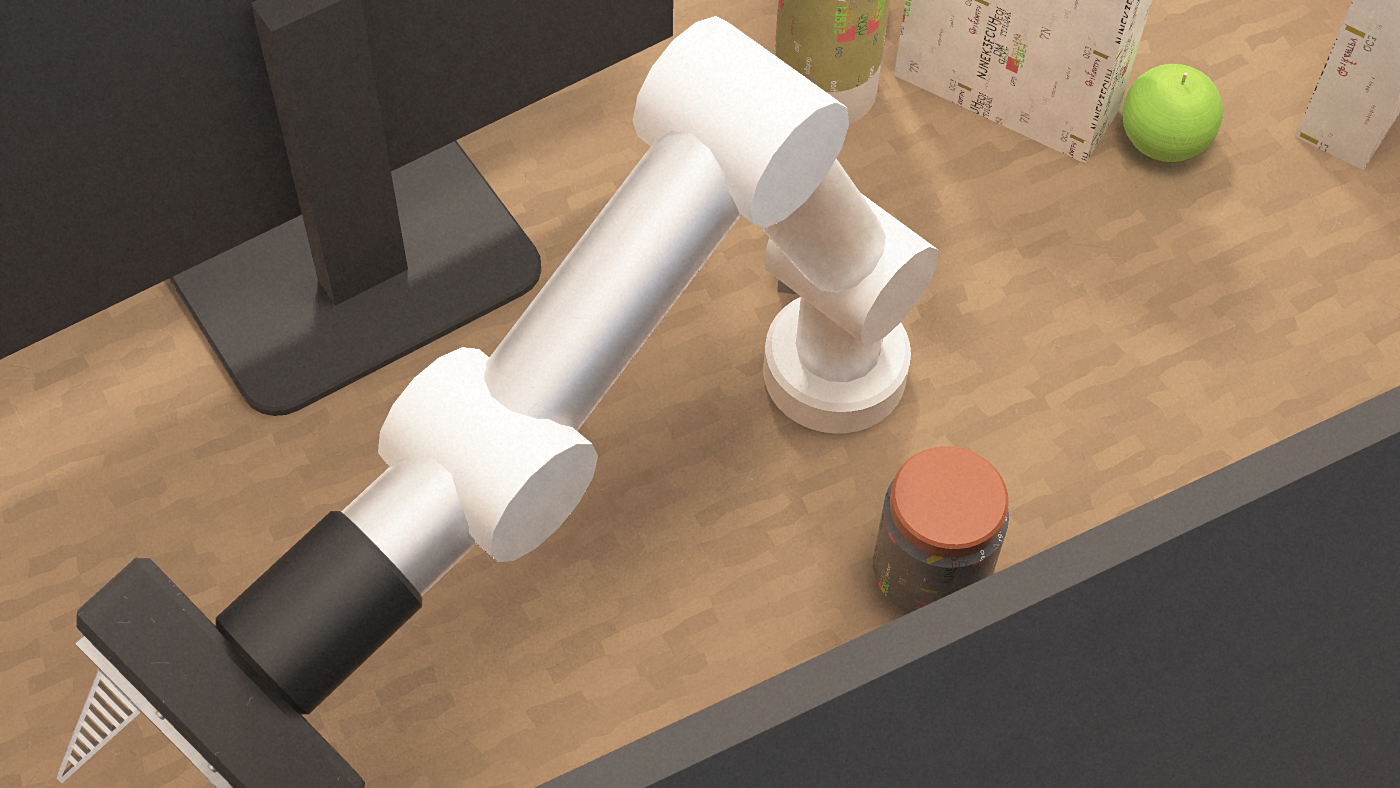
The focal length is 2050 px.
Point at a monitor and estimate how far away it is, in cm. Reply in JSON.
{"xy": [267, 142], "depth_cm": 124.3}
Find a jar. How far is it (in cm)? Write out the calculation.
Pixel: (939, 526)
Edge pixels: (880, 519), (1002, 543)
Size in pixels = sqrt((1002 - 880)^2 + (543 - 519)^2) = 124 px
Actual size: about 7.2 cm
Distance from the camera = focal length * actual size / size in pixels = 2050 * 7.2 / 124 = 119.0 cm
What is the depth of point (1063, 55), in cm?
137.9
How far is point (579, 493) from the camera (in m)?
1.003
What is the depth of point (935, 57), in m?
1.450
